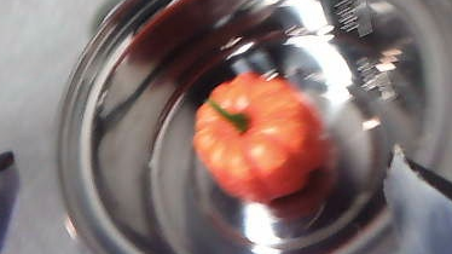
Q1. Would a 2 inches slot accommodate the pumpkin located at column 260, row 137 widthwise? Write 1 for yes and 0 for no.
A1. 0

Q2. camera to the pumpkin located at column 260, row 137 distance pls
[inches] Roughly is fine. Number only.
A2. 12

